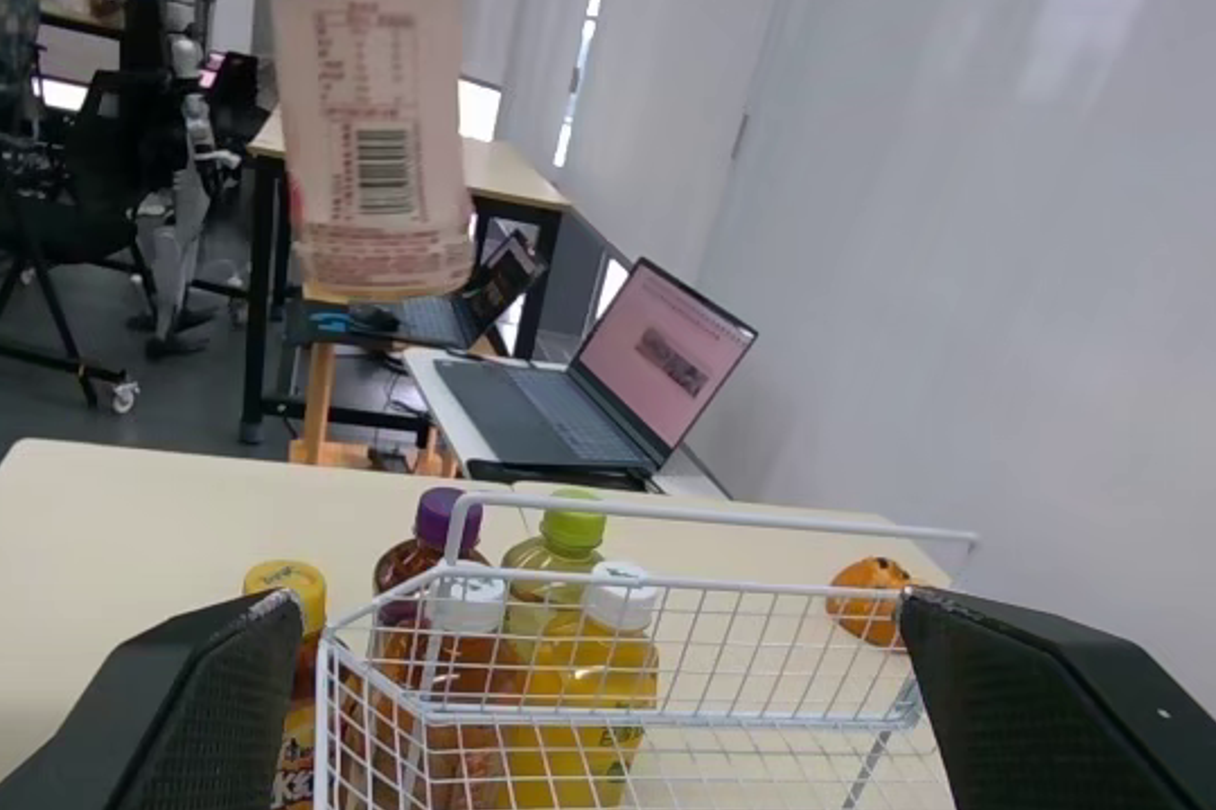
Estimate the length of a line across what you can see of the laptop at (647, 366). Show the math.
Actual size ≈ 36.7 cm
Edges: (490, 446), (738, 321)
Size in the image = sqrt((738 - 490)^2 + (446 - 321)^2) = 278 px
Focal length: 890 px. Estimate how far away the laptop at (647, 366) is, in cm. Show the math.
Distance = focal length * actual size / size in the image = 890 * 36.7 / 278 = 117.5 cm
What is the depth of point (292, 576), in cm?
32.0
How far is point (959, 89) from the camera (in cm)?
94.0
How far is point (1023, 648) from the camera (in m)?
0.08
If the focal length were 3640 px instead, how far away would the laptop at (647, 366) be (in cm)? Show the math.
Distance = focal length * actual size / size in the image = 3640 * 36.7 / 278 = 480.5 cm
